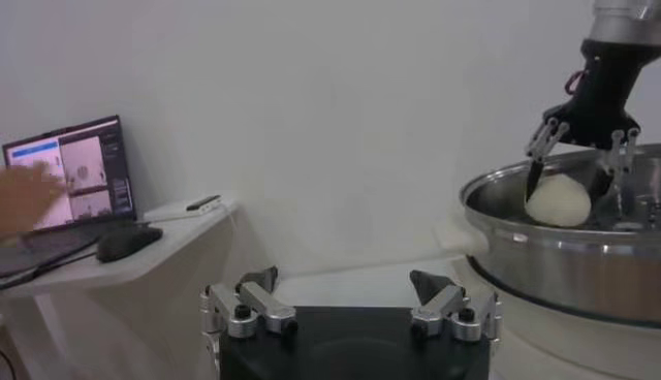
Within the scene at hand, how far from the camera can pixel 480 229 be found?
1.143 feet

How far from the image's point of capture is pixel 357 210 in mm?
764

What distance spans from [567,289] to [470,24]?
0.540m

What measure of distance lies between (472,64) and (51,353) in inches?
56.13

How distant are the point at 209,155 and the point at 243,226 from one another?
0.189 meters

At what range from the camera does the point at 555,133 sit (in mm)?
406

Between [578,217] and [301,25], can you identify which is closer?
[578,217]

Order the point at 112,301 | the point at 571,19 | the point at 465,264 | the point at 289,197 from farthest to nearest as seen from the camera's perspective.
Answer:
1. the point at 112,301
2. the point at 289,197
3. the point at 571,19
4. the point at 465,264

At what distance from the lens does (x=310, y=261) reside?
0.813 m

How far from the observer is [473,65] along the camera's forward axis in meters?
0.650

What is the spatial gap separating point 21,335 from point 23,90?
0.751 m

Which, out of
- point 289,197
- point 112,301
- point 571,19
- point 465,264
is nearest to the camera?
point 465,264

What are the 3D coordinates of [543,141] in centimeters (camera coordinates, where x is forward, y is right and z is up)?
(41.3, 26.0, 6.5)

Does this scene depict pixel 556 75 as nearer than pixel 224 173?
Yes

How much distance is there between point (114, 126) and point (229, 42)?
1.182ft

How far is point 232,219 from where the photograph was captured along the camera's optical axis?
0.829 meters

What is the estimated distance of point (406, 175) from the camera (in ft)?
2.379

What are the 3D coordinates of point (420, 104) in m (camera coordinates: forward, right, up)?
(0.688, 0.182, 0.183)

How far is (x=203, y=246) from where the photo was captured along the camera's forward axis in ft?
2.830

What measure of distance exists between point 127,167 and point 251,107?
34.9 cm

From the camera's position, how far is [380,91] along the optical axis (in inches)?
27.50

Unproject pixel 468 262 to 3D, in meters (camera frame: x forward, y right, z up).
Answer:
(0.395, 0.160, -0.078)

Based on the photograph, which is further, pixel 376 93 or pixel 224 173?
pixel 224 173
